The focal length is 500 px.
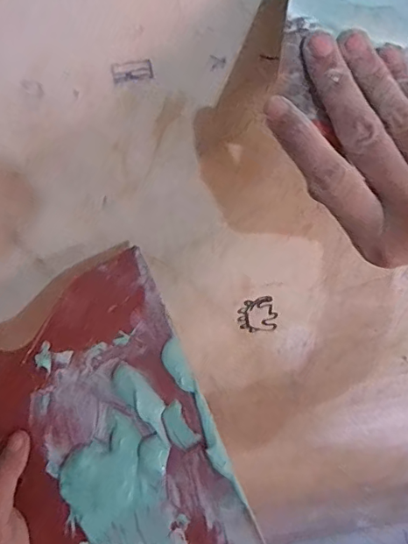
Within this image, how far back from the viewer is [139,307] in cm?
32.3

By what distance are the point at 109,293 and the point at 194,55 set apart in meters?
0.15

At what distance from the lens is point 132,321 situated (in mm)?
322

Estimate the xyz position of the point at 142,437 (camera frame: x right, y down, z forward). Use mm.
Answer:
(-38, 101, 299)

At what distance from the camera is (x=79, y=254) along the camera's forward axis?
36.2 centimetres

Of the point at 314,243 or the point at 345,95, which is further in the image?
the point at 314,243

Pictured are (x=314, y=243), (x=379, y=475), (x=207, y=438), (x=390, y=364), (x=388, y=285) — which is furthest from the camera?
(x=379, y=475)

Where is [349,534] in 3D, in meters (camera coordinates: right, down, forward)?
(0.386, 0.696, 1.264)

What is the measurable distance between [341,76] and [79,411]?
0.796ft

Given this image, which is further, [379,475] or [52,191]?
[379,475]

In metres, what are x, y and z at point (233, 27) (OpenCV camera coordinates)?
(0.015, -0.121, 0.255)

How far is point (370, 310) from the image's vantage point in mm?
472

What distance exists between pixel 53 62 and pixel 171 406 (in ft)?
0.65

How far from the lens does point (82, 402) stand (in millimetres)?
317

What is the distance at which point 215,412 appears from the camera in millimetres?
607

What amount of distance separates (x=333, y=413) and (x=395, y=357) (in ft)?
0.48

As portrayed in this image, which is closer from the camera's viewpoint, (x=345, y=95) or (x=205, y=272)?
(x=345, y=95)

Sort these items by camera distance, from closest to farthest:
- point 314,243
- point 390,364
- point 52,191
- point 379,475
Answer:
1. point 52,191
2. point 314,243
3. point 390,364
4. point 379,475

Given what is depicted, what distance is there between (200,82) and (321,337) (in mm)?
305

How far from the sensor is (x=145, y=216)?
33.9cm

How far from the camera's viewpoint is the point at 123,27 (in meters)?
0.25

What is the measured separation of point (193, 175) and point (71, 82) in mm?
90

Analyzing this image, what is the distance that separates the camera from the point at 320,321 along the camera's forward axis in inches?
18.63
